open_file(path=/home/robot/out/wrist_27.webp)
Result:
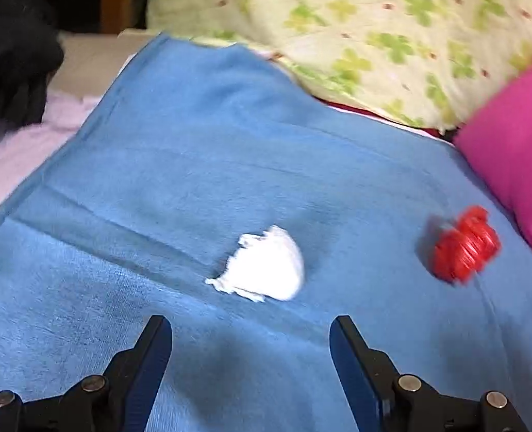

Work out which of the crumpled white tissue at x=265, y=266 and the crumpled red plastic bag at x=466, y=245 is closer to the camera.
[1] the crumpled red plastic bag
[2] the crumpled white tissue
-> 2
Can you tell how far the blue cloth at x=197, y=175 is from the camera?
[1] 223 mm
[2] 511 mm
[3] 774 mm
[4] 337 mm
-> 4
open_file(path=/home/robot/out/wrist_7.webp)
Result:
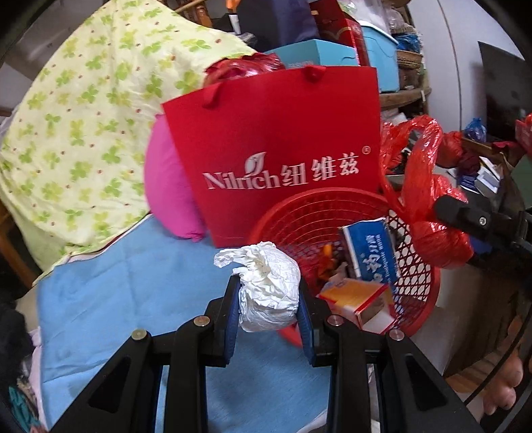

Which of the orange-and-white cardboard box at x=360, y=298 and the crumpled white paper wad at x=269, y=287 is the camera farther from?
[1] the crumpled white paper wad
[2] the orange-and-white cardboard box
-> 2
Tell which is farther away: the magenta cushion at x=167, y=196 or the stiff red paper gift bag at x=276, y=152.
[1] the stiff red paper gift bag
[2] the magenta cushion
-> 2
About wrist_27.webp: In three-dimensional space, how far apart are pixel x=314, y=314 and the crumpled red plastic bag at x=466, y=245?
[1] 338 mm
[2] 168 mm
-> 2
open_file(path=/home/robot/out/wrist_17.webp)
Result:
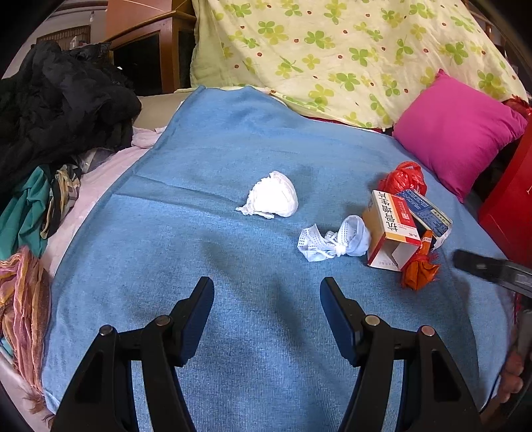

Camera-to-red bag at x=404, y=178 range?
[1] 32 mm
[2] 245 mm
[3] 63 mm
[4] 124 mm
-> 2
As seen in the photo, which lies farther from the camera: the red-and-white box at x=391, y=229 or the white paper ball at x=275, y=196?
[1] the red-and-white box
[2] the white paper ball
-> 2
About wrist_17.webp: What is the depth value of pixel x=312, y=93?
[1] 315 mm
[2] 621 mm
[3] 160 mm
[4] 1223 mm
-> 2
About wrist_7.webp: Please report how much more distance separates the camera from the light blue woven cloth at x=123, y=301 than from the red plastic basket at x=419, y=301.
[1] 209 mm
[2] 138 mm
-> 1
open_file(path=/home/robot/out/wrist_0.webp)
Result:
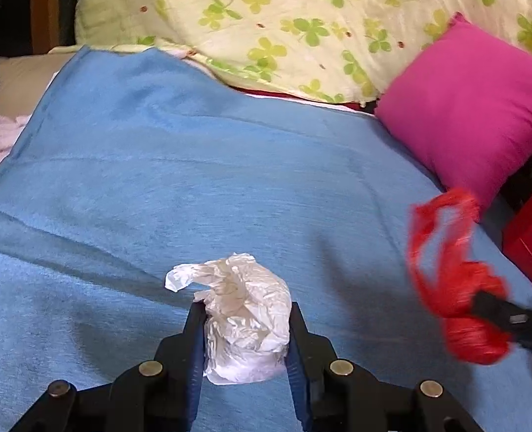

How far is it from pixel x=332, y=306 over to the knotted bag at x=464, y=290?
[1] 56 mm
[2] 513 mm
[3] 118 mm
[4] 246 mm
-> 3
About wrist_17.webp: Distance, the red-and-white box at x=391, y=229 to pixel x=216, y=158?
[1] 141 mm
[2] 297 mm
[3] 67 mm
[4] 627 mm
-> 2
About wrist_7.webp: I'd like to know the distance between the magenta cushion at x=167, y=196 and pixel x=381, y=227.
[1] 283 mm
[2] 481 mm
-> 2
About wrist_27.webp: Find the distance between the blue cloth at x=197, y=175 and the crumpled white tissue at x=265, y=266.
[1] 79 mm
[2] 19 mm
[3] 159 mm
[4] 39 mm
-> 3
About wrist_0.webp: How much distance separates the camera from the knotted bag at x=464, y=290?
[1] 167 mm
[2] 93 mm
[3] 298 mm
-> 1
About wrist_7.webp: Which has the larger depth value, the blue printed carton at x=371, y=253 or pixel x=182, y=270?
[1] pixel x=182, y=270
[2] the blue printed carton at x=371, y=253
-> 1
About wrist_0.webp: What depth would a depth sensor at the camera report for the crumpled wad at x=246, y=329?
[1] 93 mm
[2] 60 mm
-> 1
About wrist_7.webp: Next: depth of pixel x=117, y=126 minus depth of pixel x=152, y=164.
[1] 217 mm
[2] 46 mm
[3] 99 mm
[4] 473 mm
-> 1
